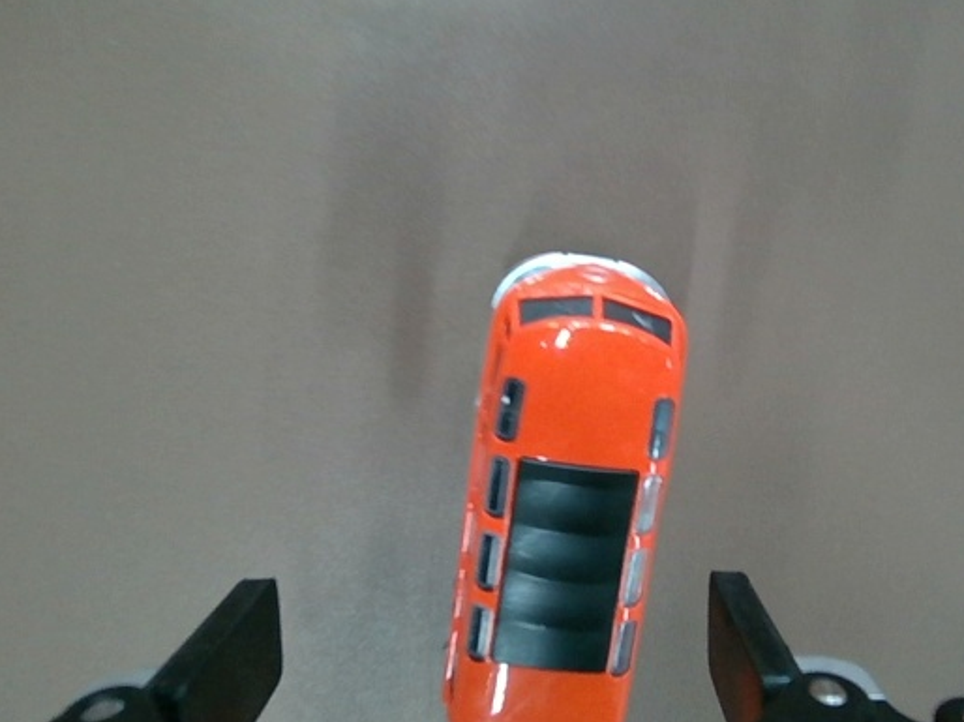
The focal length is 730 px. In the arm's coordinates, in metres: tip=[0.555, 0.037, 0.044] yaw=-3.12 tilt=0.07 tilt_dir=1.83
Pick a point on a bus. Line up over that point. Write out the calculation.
Bus: pixel (572, 514)
Spot straight below the gripper: (498, 590)
Error right in the image ≈ 0.017 m
Error up in the image ≈ 0.022 m
Image right, in the arm's axes = (cos(yaw), sin(yaw)) = (cos(-3.12), sin(-3.12)) = (-1.000, -0.022)
Image up, in the arm's axes = (-sin(yaw), cos(yaw)) = (0.022, -1.000)
Move = error right × image right + error up × image up = 0.017 × (-1.000, -0.022) + 0.022 × (0.022, -1.000) = (-0.017, -0.022) m
Target = tip + move = (0.555, 0.037) + (-0.017, -0.022) = (0.538, 0.015) m
Distance to move = √((-0.017)² + (-0.022)²) = 0.028 m
Lined up already (within 0.02 m)? 0.028 ≥ 0.02, so no
